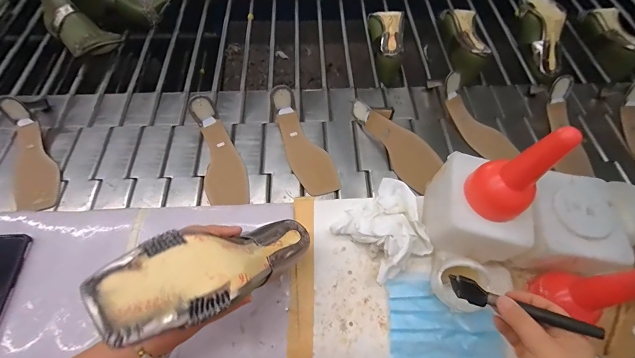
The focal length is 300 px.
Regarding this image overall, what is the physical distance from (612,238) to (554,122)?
1.183 feet

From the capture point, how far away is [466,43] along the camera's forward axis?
67.8 centimetres

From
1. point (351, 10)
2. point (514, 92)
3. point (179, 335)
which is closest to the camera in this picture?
point (179, 335)

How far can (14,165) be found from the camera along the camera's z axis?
0.565m

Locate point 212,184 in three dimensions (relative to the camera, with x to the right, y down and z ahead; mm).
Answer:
(-199, 10, 562)

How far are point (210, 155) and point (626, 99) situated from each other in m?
0.872

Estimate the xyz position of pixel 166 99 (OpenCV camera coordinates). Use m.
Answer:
(-0.344, -0.180, 0.671)

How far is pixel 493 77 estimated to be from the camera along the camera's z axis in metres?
0.707

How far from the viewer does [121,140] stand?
0.600m

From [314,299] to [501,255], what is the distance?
0.856ft

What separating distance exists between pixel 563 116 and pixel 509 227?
437mm

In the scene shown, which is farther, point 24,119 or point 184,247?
point 24,119

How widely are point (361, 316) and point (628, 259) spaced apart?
324 millimetres

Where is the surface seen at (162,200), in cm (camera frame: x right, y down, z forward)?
(-28.3, 4.0, 53.8)

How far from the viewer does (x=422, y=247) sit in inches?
17.38

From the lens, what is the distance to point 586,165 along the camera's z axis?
0.585 metres

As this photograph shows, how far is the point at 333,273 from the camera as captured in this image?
0.437m

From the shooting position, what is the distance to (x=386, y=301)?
0.422 m

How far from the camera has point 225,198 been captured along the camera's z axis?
0.553m

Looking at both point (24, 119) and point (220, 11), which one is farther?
point (220, 11)

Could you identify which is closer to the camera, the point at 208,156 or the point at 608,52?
the point at 208,156

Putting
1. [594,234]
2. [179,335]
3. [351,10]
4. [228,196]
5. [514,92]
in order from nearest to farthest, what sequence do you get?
[179,335] < [594,234] < [228,196] < [514,92] < [351,10]

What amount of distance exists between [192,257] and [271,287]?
0.194m
